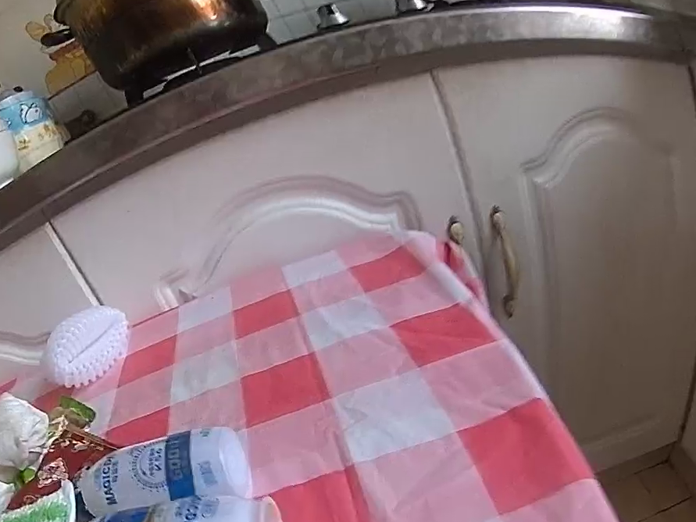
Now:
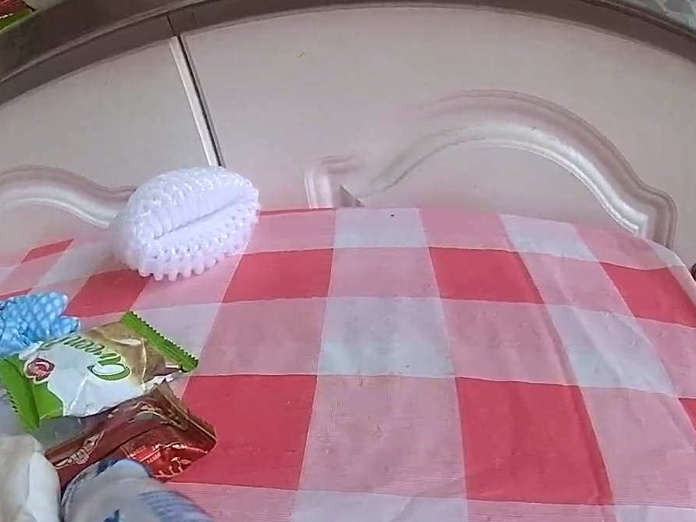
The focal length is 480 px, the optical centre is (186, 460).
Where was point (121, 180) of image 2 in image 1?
[39, 329]
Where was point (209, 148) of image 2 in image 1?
[89, 293]
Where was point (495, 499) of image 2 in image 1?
[262, 422]
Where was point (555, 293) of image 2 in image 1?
[309, 304]
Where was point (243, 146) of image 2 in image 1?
[111, 284]
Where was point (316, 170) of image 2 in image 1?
[160, 285]
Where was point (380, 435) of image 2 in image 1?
[202, 419]
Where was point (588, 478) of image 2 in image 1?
[315, 392]
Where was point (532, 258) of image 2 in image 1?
[298, 288]
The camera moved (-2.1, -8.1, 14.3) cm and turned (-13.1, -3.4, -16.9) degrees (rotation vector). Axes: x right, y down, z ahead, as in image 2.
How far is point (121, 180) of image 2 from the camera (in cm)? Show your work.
Same point in image 1: (39, 329)
Lens distortion: too large to triangulate
Depth by eye ≈ 33.3 cm
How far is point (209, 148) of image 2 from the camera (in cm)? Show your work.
Same point in image 1: (89, 293)
Lens distortion: too large to triangulate
Depth by eye ≈ 29.1 cm
